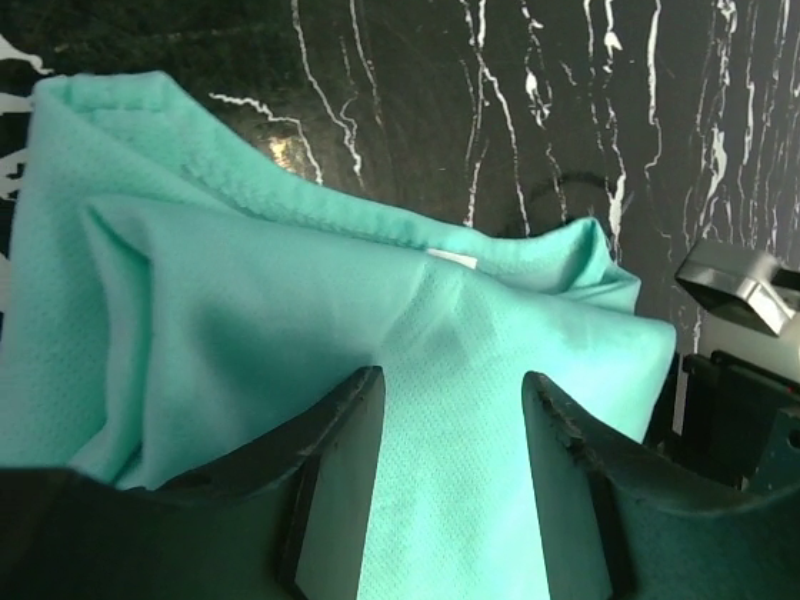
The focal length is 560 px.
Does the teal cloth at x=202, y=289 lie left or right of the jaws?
Left

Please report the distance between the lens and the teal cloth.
0.119m

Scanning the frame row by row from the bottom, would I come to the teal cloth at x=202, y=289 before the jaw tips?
No

